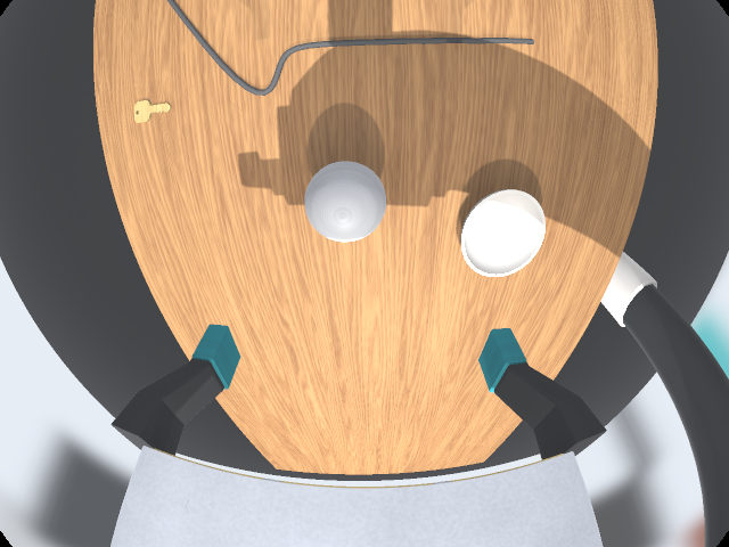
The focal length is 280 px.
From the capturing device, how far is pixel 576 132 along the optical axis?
6.83 inches

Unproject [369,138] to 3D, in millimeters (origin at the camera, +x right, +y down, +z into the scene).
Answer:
(4, -100, 189)

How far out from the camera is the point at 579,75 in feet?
0.471

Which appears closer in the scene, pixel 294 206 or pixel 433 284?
pixel 294 206

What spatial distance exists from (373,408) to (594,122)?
458 millimetres

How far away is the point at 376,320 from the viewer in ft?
0.944

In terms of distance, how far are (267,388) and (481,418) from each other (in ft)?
1.240

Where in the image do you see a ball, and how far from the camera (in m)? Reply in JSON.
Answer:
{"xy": [345, 201], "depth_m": 0.161}

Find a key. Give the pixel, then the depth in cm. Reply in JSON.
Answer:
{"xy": [148, 109], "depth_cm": 15.8}

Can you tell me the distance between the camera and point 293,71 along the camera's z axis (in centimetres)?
15.9

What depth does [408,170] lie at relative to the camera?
0.203 m

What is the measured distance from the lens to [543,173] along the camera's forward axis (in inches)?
7.79

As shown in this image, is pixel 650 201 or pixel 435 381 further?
pixel 650 201

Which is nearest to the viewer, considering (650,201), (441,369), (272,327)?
(272,327)

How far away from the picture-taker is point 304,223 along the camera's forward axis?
0.746ft

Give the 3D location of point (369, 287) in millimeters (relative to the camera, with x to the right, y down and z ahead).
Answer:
(5, 14, 264)

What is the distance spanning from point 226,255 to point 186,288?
0.078m

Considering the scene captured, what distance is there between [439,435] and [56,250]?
2.741m

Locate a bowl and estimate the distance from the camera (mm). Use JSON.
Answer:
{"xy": [502, 233], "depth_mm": 227}

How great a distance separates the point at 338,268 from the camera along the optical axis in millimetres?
252
